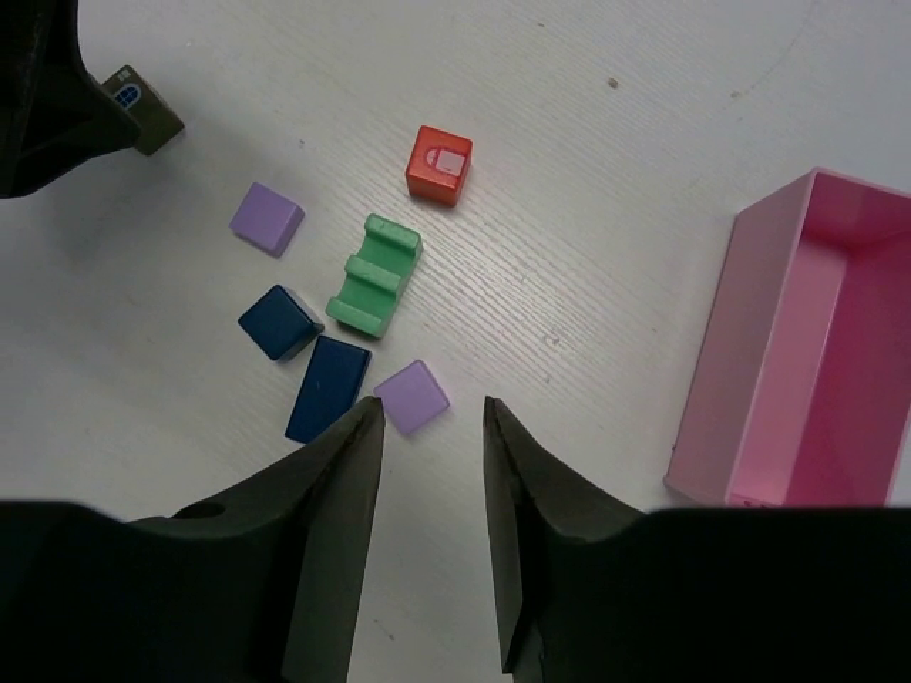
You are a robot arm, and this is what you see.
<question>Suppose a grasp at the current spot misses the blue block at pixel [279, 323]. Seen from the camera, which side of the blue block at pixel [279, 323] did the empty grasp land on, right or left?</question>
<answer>right</answer>
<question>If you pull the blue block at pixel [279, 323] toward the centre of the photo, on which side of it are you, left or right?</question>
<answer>right</answer>
